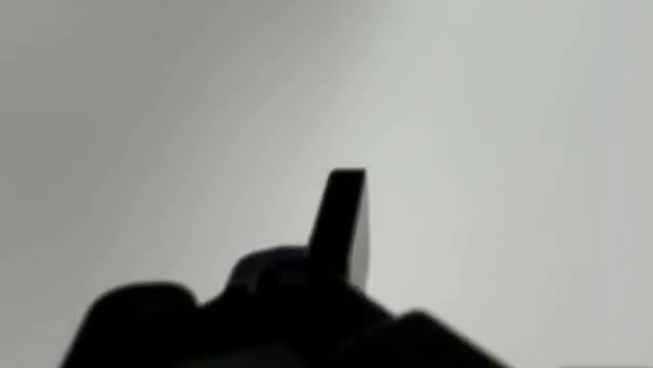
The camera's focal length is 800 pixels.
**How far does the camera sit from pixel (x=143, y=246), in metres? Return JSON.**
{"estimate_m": 0.497}

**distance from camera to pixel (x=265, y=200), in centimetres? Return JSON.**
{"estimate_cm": 49.2}

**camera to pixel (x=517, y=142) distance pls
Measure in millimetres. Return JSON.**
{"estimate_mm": 489}

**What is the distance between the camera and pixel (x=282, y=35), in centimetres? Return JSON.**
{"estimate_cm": 45.8}

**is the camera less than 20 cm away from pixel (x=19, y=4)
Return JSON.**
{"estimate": false}

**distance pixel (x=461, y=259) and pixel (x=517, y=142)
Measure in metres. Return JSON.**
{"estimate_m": 0.084}

